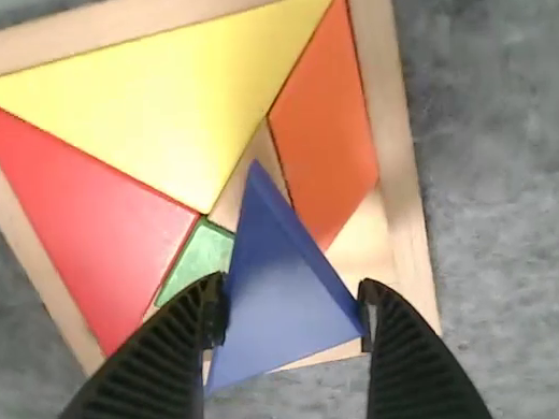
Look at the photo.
the blue triangle at (276, 289) depth value: 4.6 in
the tray at (401, 172) camera depth: 5.4 in
the yellow triangle at (169, 107) distance from lens: 5.3 in
